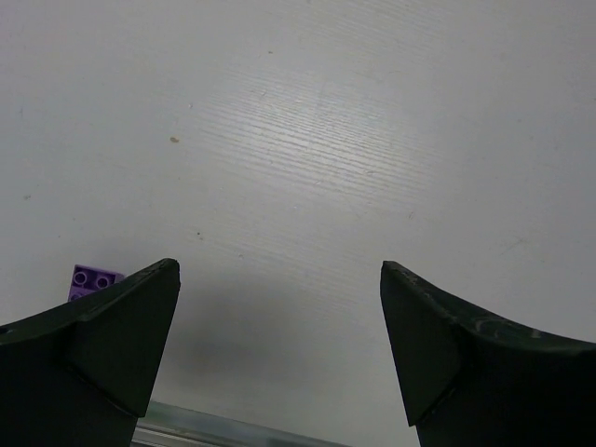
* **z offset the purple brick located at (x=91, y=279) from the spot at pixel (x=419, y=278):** 14.8 cm
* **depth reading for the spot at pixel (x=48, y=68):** 27.4 cm
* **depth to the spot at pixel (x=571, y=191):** 31.2 cm
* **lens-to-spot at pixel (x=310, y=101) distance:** 29.0 cm
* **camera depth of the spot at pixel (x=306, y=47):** 28.7 cm
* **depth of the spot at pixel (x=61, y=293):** 28.4 cm
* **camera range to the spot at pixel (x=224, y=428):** 30.2 cm
